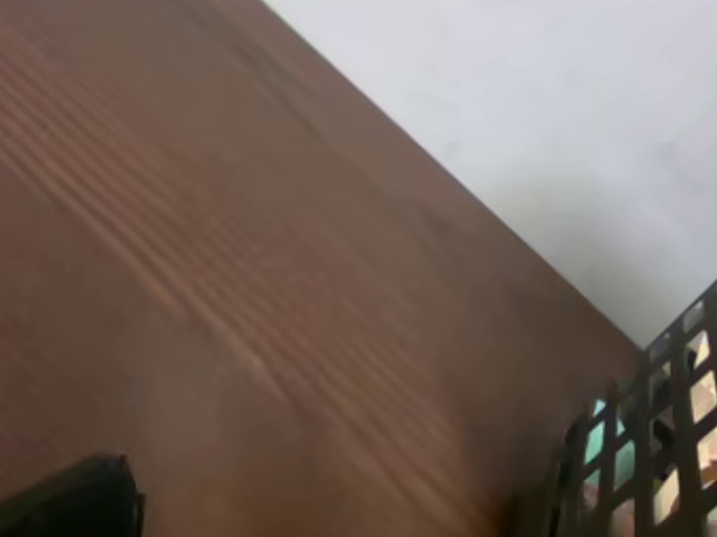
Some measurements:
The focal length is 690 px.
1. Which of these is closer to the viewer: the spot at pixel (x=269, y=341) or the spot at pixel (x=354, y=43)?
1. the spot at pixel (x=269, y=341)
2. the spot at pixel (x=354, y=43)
1
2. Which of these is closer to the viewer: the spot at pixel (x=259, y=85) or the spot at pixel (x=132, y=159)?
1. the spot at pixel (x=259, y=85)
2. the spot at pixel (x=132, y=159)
2
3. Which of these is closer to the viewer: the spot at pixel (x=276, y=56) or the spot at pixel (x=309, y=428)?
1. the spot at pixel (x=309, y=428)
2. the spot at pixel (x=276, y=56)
1
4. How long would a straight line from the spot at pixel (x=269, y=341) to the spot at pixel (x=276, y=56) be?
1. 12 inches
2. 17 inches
1
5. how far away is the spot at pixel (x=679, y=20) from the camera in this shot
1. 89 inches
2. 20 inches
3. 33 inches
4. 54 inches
2
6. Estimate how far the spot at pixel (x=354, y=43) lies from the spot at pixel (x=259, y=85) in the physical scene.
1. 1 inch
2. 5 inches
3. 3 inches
2
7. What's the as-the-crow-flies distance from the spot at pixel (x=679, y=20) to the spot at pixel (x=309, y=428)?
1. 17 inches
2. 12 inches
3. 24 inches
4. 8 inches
1
